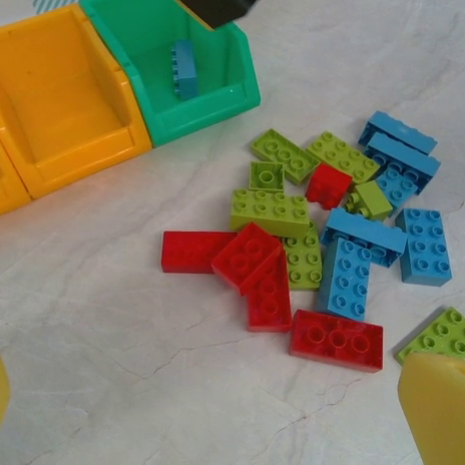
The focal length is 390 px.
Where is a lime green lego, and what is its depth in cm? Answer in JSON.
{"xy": [329, 148], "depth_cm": 37.8}
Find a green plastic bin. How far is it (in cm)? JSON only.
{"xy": [139, 19], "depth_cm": 44.7}
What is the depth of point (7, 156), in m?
0.333
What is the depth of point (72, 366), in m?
0.306
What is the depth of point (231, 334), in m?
0.314
